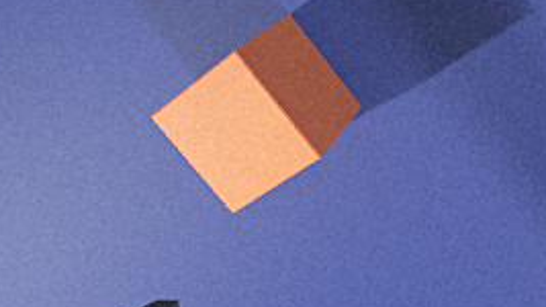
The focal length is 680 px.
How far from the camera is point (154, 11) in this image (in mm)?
311

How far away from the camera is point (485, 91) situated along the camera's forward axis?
262mm

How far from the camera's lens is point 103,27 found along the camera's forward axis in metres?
0.326

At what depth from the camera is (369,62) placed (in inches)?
10.94

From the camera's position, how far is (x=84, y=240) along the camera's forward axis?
0.395 m

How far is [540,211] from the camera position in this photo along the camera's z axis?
0.902 ft

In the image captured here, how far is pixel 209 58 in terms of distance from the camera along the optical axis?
1.016 ft

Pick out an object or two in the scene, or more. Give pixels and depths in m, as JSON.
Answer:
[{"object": "cube", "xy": [258, 115], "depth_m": 0.253}]

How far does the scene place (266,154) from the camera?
10.20 inches
